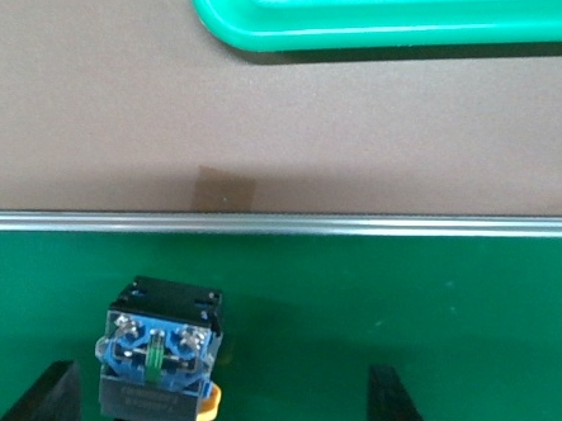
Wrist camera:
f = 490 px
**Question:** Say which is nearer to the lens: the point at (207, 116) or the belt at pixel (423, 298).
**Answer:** the belt at pixel (423, 298)

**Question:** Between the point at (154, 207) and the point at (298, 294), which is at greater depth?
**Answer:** the point at (154, 207)

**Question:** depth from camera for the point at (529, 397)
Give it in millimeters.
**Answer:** 178 mm

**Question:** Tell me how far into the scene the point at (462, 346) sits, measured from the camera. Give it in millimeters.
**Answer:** 175 mm

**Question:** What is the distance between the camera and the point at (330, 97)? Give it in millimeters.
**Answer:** 230 mm

